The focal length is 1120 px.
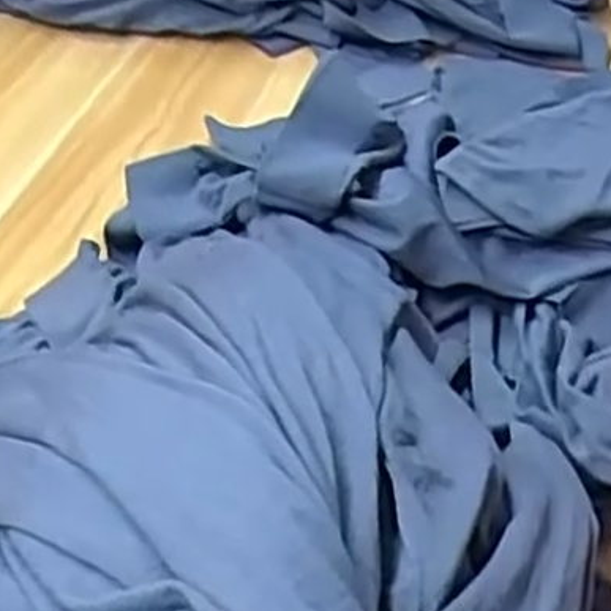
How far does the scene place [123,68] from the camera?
1.021 m

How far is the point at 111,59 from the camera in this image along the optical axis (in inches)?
40.82

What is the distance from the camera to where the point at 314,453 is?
475 millimetres

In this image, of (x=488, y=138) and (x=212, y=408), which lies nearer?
(x=212, y=408)

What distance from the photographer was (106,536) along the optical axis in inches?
17.55

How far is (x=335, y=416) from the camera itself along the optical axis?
19.95 inches

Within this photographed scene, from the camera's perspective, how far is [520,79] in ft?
3.140

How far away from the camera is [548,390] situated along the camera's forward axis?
694 millimetres

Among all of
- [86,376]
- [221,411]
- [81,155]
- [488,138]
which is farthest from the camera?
[81,155]

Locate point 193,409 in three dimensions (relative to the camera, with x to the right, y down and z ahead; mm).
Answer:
(-49, 45, 490)

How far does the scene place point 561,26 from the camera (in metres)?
1.016

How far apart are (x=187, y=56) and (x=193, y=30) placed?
0.027 meters

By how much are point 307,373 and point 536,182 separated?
0.322 m

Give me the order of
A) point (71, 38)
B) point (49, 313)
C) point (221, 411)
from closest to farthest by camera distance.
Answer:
point (221, 411), point (49, 313), point (71, 38)

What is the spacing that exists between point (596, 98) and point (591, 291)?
0.175m

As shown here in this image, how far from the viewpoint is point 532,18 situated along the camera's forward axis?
3.301 feet

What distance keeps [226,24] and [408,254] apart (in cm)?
38.4

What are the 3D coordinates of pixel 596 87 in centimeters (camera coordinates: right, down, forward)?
(22.4, -16.8, 85.0)

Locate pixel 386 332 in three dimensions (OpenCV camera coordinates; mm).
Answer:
(43, 14, 591)

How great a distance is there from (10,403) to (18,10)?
2.068ft

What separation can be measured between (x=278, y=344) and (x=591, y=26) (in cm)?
62.8

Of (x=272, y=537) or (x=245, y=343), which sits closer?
(x=272, y=537)
